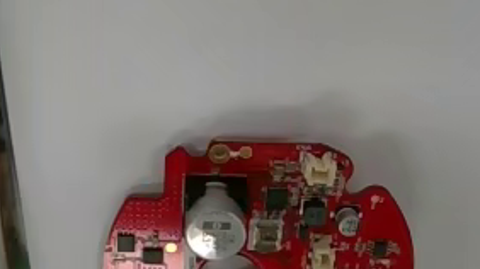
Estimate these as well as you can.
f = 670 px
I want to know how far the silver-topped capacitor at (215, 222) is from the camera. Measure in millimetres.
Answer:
About 171 millimetres
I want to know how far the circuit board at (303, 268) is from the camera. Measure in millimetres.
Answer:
About 194 millimetres
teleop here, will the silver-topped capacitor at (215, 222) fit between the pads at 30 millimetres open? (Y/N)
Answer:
Y
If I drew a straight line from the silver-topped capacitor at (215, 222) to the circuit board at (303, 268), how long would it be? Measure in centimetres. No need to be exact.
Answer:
About 4 centimetres
